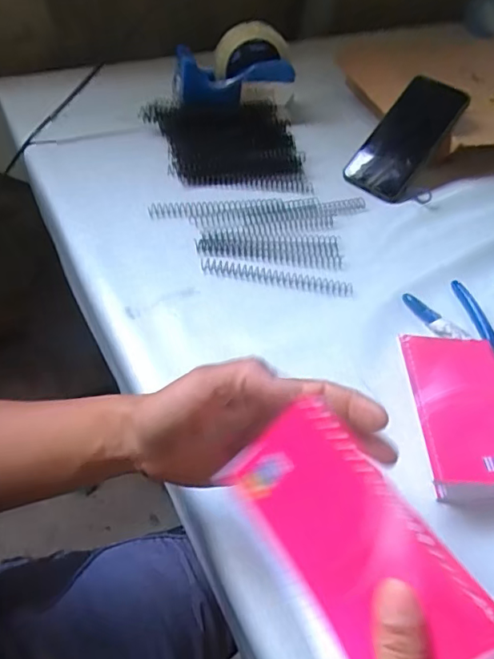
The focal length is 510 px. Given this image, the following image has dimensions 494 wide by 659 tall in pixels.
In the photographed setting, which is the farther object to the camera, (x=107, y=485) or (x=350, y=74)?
(x=107, y=485)

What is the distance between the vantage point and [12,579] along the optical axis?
1.462 ft

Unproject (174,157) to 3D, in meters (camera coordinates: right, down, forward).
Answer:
(-0.088, -0.210, 0.620)

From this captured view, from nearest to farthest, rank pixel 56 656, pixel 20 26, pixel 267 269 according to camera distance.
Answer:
pixel 56 656
pixel 267 269
pixel 20 26

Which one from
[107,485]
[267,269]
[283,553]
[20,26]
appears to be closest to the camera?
[283,553]

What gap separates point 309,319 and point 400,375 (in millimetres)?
97

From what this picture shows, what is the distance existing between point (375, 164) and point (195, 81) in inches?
9.87

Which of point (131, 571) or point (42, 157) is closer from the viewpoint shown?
point (131, 571)

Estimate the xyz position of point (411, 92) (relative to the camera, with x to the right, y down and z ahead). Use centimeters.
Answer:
(20.9, -30.2, 64.8)

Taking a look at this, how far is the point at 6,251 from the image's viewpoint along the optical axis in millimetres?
970

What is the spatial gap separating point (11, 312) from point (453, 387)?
3.017ft

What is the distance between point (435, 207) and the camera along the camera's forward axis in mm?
625

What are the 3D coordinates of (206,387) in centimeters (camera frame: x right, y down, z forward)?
(-2.1, 3.0, 26.7)

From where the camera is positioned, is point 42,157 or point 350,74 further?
point 350,74

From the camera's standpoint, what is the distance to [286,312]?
1.612 feet

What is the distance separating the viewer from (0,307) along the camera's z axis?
1.04m

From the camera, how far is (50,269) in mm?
1010

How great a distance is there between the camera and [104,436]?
29.7cm

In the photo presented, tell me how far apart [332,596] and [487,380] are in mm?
240

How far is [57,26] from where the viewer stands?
2.552 ft

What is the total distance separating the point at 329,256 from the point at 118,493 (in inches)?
32.66

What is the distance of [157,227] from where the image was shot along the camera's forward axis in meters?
0.56

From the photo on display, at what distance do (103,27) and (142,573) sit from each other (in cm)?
77.7
